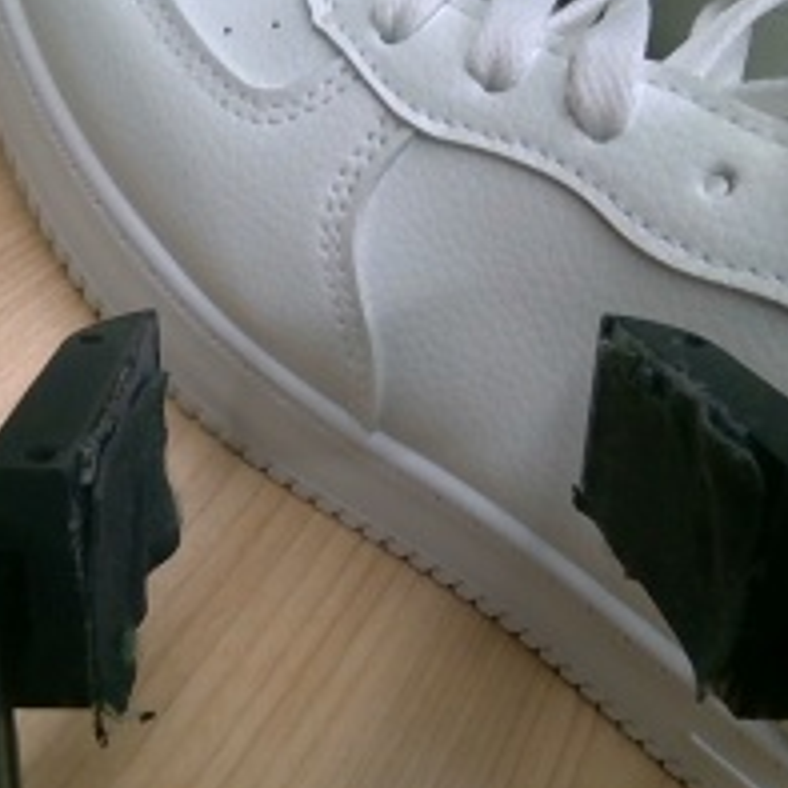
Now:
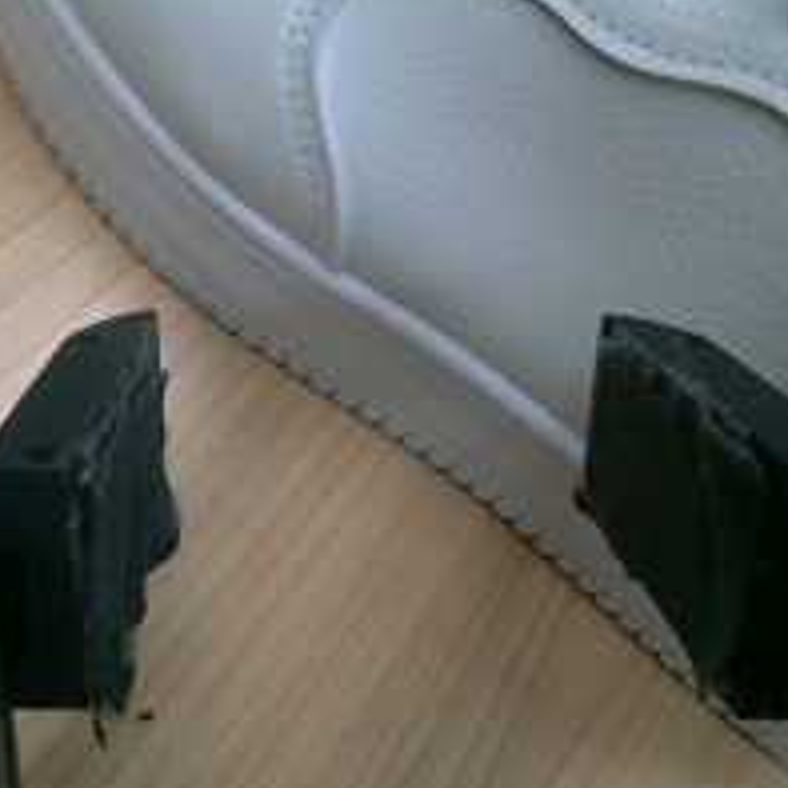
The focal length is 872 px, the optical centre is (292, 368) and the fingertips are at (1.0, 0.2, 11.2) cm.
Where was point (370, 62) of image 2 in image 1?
[407, 238]
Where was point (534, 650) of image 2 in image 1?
[561, 782]
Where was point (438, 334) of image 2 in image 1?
[471, 490]
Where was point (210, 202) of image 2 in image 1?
[243, 356]
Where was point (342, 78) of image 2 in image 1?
[378, 252]
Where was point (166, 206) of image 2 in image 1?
[197, 354]
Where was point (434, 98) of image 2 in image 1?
[471, 275]
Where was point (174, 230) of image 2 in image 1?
[205, 376]
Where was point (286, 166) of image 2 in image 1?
[322, 333]
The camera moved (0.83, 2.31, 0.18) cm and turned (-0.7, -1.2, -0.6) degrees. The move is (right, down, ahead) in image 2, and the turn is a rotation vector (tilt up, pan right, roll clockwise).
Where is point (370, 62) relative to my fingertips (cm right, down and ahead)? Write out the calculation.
Same point in image 1: (407, 238)
Lens distortion: small
With the camera's turn undone = (407, 238) rotated by (0.7, 1.2, 0.6) degrees = (427, 228)
Disparity in y = 228 − 62 = 166 px
Pixels from centre = 228 − 368 = -140 px
Depth = (focal length × move down − pixels from centre × move ahead) / disparity = (872 × 2.31 − (-140) × 0.18) / 166 = (2014.32 − (-25.2)) / 166 = 2039.52 / 166 = 12.3 cm
Right of the camera = (x − centre x) × depth / focal length = (370 − 292) × 12.3 / 872 = 1.1 cm
Down from the camera = (y − centre y) × depth / focal length = (62 − 368) × 12.3 / 872 = -4.3 cm
Offset = (right, down, depth) − fingertips = (1.1, -4.3, 12.3) − (1.0, 0.2, 11.2) = (0.1, -4.5, 1.1) cm
Would the fingertips close on that exact spot? no
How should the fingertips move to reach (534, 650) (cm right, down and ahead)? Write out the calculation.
Same point in image 1: (561, 782)
Lens distortion: small
With the camera's turn undone = (561, 782) rotated by (0.7, 1.2, 0.6) degrees = (575, 775)
Disparity in y = 775 − 650 = 125 px
Pixels from centre = 775 − 368 = 407 px
Depth = (focal length × move down − pixels from centre × move ahead) / disparity = (872 × 2.31 − 407 × 0.18) / 125 = (2014.32 − 73.26) / 125 = 1941.06 / 125 = 15.5 cm
Right of the camera = (x − centre x) × depth / focal length = (534 − 292) × 15.5 / 872 = 4.3 cm
Down from the camera = (y − centre y) × depth / focal length = (650 − 368) × 15.5 / 872 = 5.0 cm
Offset = (right, down, depth) − fingertips = (4.3, 5.0, 15.5) − (1.0, 0.2, 11.2) = (3.3, 4.8, 4.3) cm
Would the fingertips close on that exact spot? no
